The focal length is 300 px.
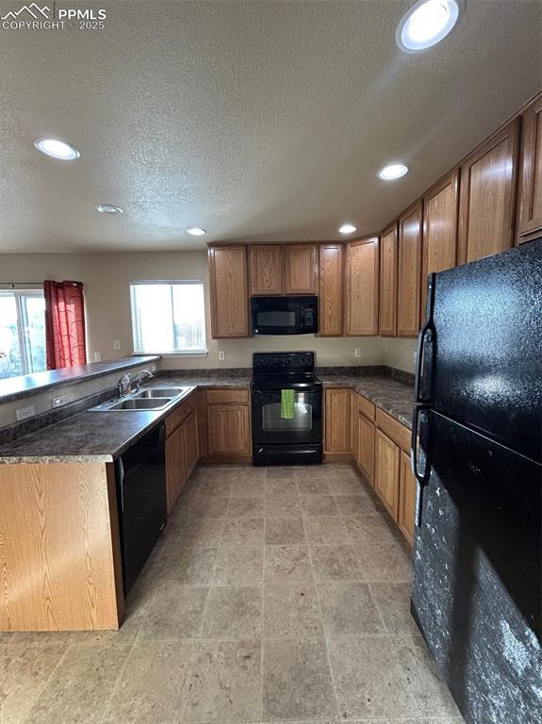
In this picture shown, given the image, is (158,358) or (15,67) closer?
(15,67)

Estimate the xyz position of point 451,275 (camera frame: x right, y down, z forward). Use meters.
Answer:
(0.70, -0.33, 1.17)

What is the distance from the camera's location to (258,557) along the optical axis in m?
1.95

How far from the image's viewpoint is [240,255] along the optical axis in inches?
131

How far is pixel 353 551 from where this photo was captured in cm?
200

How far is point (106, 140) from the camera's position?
151cm

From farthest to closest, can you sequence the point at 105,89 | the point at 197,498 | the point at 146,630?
the point at 197,498 → the point at 146,630 → the point at 105,89

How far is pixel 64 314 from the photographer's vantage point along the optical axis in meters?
3.70

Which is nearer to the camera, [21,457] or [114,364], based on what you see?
[21,457]

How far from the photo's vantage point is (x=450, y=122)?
1.40 meters

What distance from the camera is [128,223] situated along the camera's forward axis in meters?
2.73

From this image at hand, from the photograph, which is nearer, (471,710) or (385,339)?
(471,710)

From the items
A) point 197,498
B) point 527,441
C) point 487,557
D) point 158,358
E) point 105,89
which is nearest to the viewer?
point 527,441

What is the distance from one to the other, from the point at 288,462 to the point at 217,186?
8.65 ft

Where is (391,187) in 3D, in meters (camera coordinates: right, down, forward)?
(0.83, -1.20, 2.08)

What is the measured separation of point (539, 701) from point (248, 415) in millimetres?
2662

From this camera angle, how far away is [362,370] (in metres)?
3.73

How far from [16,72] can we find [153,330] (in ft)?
9.38

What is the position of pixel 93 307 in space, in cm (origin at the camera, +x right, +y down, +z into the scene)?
(-222, -68, 379)

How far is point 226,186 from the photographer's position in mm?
2031

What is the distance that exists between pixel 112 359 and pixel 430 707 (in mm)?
3692

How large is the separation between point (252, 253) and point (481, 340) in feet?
9.02

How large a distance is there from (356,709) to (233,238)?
3402 mm
